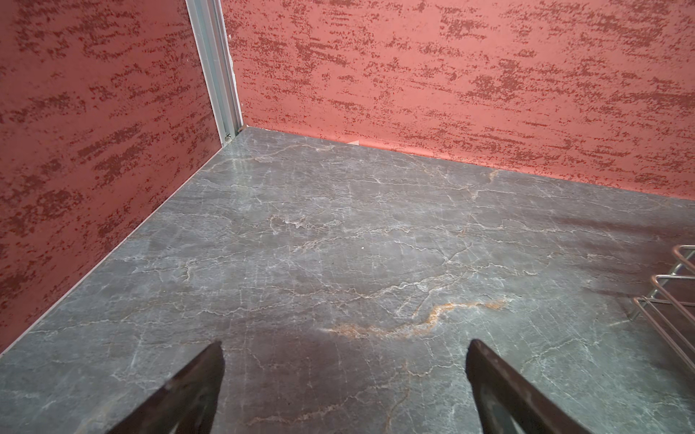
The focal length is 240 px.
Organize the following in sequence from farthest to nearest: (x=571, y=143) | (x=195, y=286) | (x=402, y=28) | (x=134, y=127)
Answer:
(x=571, y=143) → (x=402, y=28) → (x=134, y=127) → (x=195, y=286)

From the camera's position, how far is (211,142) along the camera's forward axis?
0.436 metres

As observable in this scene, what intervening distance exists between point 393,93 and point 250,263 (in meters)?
0.323

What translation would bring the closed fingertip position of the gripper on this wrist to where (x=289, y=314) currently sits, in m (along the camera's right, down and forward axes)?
(-0.045, 0.026, 0.109)

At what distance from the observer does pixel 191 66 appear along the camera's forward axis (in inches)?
14.28

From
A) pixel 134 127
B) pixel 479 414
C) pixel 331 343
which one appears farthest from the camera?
pixel 134 127

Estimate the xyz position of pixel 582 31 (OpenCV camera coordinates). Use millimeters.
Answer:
(299, -217, 306)

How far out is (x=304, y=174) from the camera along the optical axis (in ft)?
1.136

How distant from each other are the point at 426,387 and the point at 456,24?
0.394 meters

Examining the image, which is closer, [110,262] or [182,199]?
[110,262]

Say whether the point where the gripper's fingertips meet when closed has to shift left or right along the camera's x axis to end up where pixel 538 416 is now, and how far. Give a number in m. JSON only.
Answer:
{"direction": "right", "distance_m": 0.049}

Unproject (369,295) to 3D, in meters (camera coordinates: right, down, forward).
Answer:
(0.023, 0.067, 0.221)

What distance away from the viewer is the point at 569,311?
0.229m

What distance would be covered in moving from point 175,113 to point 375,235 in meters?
0.325

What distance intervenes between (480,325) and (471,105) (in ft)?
1.032

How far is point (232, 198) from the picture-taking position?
0.978 feet

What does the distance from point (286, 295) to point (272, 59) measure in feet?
1.163

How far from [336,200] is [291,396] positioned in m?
0.199

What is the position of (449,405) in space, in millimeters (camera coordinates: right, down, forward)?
(73, 123, 169)

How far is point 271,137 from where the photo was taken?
41.3cm

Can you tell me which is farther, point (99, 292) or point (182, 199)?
point (182, 199)

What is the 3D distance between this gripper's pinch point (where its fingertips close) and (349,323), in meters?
0.112

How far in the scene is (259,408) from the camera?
15.9cm

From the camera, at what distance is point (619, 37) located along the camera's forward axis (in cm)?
30.4

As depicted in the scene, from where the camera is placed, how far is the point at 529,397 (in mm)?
66

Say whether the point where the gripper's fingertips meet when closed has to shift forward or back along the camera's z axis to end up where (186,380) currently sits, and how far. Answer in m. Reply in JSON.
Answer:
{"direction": "back", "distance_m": 0.020}

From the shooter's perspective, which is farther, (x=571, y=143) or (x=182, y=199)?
(x=571, y=143)
